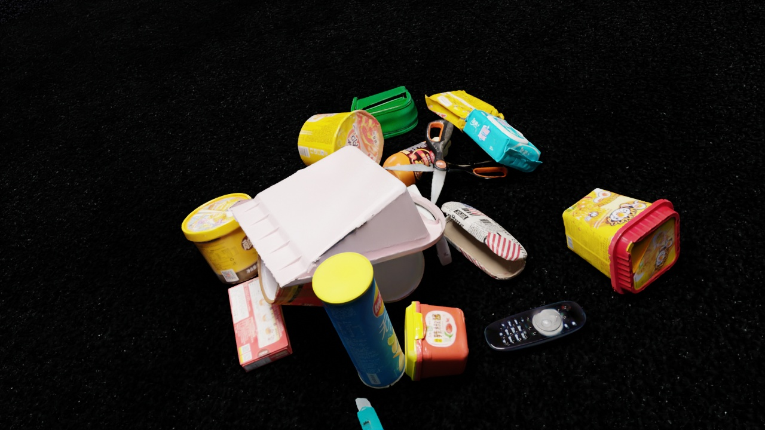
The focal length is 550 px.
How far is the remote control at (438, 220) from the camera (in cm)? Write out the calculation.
Edge pixels: (415, 184), (450, 263)
Physical span across the line of sight: about 14.0 cm
Span in the image = sqrt((450 - 415)^2 + (263 - 184)^2) = 86 px
Distance = focal length * physical span / span in the image = 550 * 14.0 / 86 = 89.5 cm
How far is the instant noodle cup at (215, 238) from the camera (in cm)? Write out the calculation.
Edge pixels: (227, 194), (227, 284)
Physical span across the line of sight: about 14.8 cm
Span in the image = 284 - 194 = 90 px
Distance = focal length * physical span / span in the image = 550 * 14.8 / 90 = 90.4 cm
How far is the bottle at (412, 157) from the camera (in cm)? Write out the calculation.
Edge pixels: (404, 184), (450, 141)
Physical span across the line of sight: about 11.5 cm
Span in the image = sqrt((450 - 404)^2 + (184 - 141)^2) = 63 px
Distance = focal length * physical span / span in the image = 550 * 11.5 / 63 = 100.4 cm
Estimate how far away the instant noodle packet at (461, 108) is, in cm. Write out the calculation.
Edge pixels: (425, 96), (503, 118)
Physical span across the line of sight: about 15.9 cm
Span in the image = sqrt((503 - 425)^2 + (118 - 96)^2) = 81 px
Distance = focal length * physical span / span in the image = 550 * 15.9 / 81 = 108.0 cm
